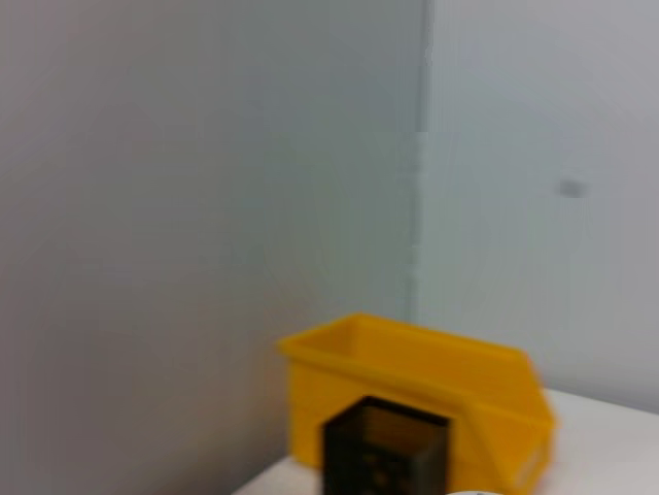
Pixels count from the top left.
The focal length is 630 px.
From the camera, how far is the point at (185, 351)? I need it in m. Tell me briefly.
0.560 m from the camera.

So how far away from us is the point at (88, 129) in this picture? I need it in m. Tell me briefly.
It's 0.448 m away.

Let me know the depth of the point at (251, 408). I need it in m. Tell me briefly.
Roughly 0.652 m.

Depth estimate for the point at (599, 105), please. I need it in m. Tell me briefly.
It's roughly 0.762 m from the lens.

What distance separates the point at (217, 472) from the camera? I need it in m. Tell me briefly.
The camera is 0.617 m from the point at (217, 472).

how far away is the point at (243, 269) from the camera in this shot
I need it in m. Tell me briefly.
It's 0.614 m away.

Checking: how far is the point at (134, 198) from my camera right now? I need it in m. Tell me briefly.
Maybe 0.491 m.

